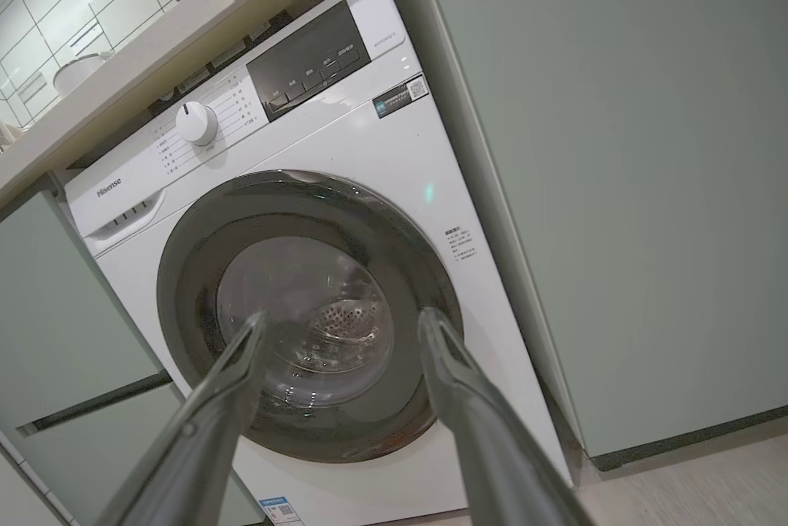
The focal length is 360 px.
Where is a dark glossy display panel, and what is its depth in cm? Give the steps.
Pixel: (308, 58)
Edge pixels: (256, 92), (358, 30)
Size in pixels = sqrt((358 - 256)^2 + (92 - 30)^2) = 119 px
Real size: about 15.5 cm
Distance from the camera = focal length * real size / size in pixels = 360 * 15.5 / 119 = 46.9 cm
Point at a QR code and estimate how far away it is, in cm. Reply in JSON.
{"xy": [418, 89], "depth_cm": 43.5}
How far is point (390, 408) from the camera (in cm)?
55.2
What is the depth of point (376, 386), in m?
0.565
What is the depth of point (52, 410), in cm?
75.3
